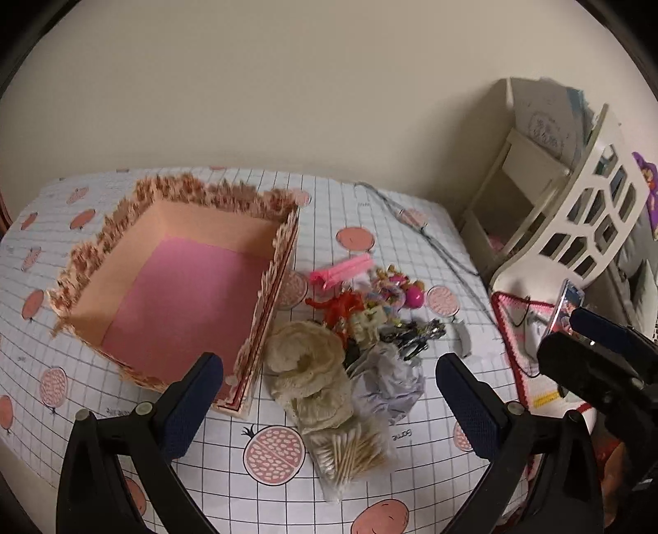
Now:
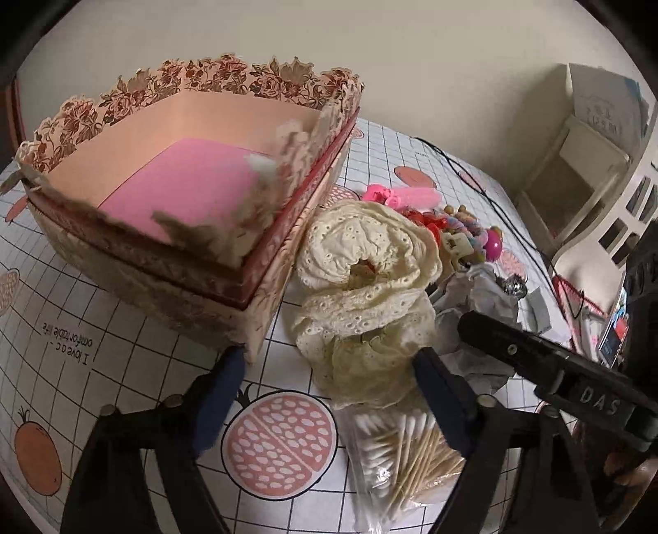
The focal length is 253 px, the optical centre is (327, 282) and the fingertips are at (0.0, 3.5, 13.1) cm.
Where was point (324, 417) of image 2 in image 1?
[296, 437]
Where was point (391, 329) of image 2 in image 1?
[324, 391]
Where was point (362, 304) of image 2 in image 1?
[304, 382]
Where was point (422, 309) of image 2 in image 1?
[341, 378]
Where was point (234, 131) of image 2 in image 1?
[205, 233]
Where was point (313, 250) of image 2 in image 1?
[273, 357]
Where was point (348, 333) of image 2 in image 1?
[301, 397]
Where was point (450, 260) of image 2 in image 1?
[369, 331]
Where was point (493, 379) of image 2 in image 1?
[393, 412]
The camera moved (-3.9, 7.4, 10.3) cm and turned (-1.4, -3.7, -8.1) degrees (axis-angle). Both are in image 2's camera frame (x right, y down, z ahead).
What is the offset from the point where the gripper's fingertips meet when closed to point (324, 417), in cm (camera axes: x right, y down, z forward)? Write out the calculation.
Same point in image 1: (296, 437)
Lens distortion: too large to triangulate
Depth ~ 13.3 cm
Right of the camera ~ -0.2 cm
Down from the camera ~ 7.9 cm
Offset = (right, down, depth) - fingertips = (-0.2, 7.9, 13.3) - (0.0, 3.5, 13.1) = (-0.2, 4.4, 0.2) cm
Would closing now pinch that exact spot? no
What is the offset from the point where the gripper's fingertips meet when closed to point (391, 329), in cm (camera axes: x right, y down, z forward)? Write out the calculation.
Same point in image 1: (324, 391)
Lens distortion: too large to triangulate
Depth ~ 12.5 cm
Right of the camera ~ 3.3 cm
Down from the camera ~ 2.4 cm
Offset = (right, down, depth) - fingertips = (3.3, 2.4, 12.5) - (0.0, 3.5, 13.1) = (3.3, -1.1, -0.6) cm
Would closing now pinch that exact spot? maybe
